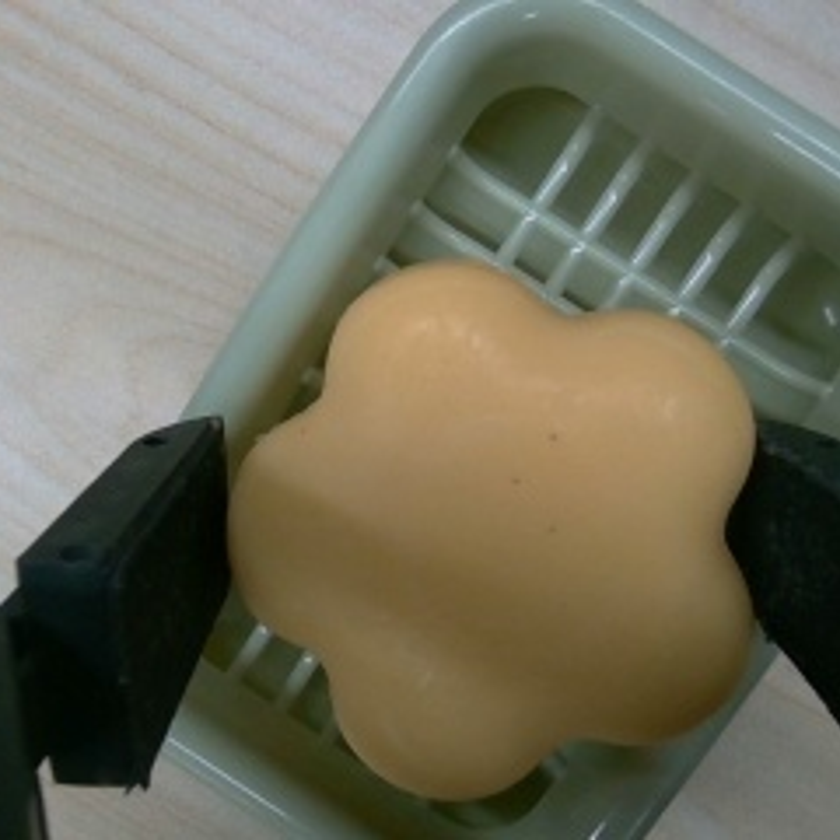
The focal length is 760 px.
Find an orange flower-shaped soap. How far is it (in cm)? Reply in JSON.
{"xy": [477, 516], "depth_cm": 7.1}
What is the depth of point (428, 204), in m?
0.119
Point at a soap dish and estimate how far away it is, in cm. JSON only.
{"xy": [575, 152], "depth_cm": 11.7}
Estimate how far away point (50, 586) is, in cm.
6.3
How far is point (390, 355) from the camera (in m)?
0.072
